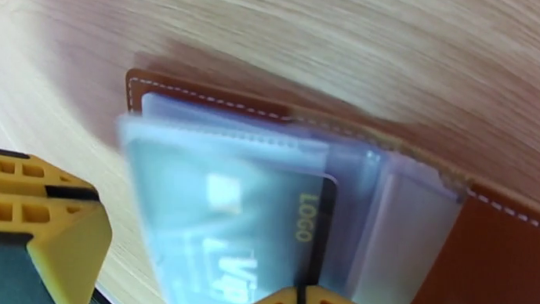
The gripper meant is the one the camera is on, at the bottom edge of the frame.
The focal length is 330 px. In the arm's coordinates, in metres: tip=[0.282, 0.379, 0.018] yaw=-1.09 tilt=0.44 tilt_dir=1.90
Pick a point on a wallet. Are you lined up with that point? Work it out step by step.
Wallet: at (505, 298)
Spot straight below the gripper: (319, 276)
Gap right in the picture ≈ 0.056 m
Gap up in the picture ≈ 0.016 m (measured parallel to the ground, though from here the point appears below the landing spot)
Picture right, in the arm's axes = (cos(yaw), sin(yaw)) = (cos(-1.09), sin(-1.09)) = (0.462, -0.887)
Picture up, in the arm's axes = (-sin(yaw), cos(yaw)) = (0.887, 0.462)
Move = gap right * picture right + gap up * picture up = 0.056 * (0.462, -0.887) + 0.016 * (0.887, 0.462) = (0.040, -0.042) m
Target = tip + move = (0.282, 0.379) + (0.040, -0.042) = (0.322, 0.337) m
Distance to move = sqrt(0.040^2 + (-0.042)^2) = 0.058 m
Lined up (within 0.02 m)? 0.058 >= 0.02, so no
